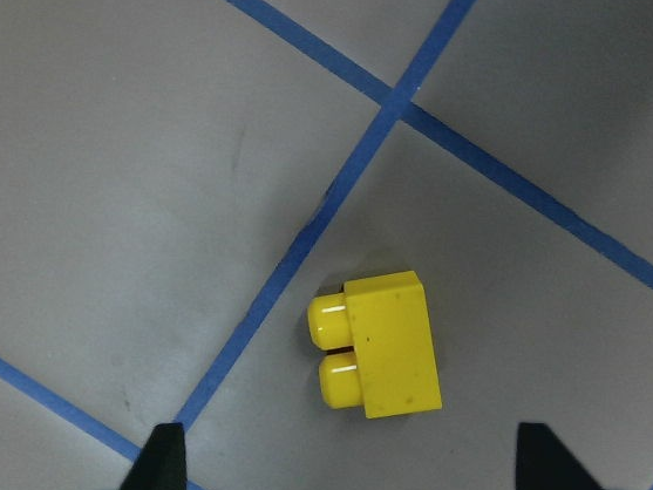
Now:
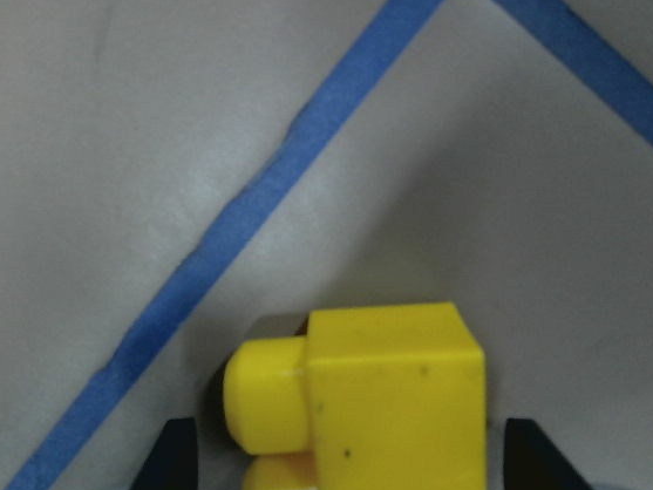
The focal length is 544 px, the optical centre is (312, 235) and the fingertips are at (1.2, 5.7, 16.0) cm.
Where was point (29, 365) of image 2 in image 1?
[203, 324]
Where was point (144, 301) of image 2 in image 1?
[261, 286]
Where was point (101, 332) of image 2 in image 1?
[239, 304]
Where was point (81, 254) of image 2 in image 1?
[228, 264]
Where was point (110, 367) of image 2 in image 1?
[245, 322]
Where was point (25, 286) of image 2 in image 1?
[201, 283]
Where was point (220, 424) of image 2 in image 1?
[306, 341]
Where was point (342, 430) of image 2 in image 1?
[365, 328]
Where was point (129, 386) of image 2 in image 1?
[255, 331]
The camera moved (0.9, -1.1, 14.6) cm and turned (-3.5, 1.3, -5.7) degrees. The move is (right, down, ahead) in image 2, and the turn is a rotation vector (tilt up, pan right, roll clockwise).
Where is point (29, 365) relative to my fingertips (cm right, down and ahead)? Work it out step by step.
Same point in image 1: (203, 324)
Lens distortion: small
Corrected for the turn = (203, 324) rotated by (3.5, -1.3, 5.7) degrees = (184, 279)
Disparity in x = 184 − 29 = 155 px
Pixels from centre = 184 − 312 = -128 px
Depth = (focal length × move right − pixels from centre × move ahead) ÷ disparity = (544 × 0.9 − (-128) × 14.6) ÷ 155 = (489.6 − (-1868.8)) ÷ 155 = 2358.4 ÷ 155 = 15.2 cm
Right of the camera = (x − centre x) × depth ÷ focal length = (29 − 312) × 15.2 ÷ 544 = -7.9 cm
Down from the camera = (y − centre y) × depth ÷ focal length = (365 − 235) × 15.2 ÷ 544 = 3.6 cm
From the fingertips = (right, down, depth) − fingertips = (-7.9, 3.6, 15.2) − (1.2, 5.7, 16.0) = (-9.1, -2.1, -0.8) cm
If I closed now, would that point be between the fingertips? no
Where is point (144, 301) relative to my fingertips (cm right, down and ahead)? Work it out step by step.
Same point in image 1: (261, 286)
Lens distortion: small
Corrected for the turn = (261, 286) rotated by (3.5, -1.3, 5.7) degrees = (246, 247)
Disparity in x = 246 − 144 = 102 px
Pixels from centre = 246 − 312 = -66 px
Depth = (focal length × move right − pixels from centre × move ahead) ÷ disparity = (544 × 0.9 − (-66) × 14.6) ÷ 102 = (489.6 − (-963.6)) ÷ 102 = 1453.2 ÷ 102 = 14.2 cm
Right of the camera = (x − centre x) × depth ÷ focal length = (144 − 312) × 14.2 ÷ 544 = -4.4 cm
Down from the camera = (y − centre y) × depth ÷ focal length = (301 − 235) × 14.2 ÷ 544 = 1.7 cm
From the fingertips = (right, down, depth) − fingertips = (-4.4, 1.7, 14.2) − (1.2, 5.7, 16.0) = (-5.6, -4.0, -1.8) cm
If I closed now, would that point be between the fingertips? no
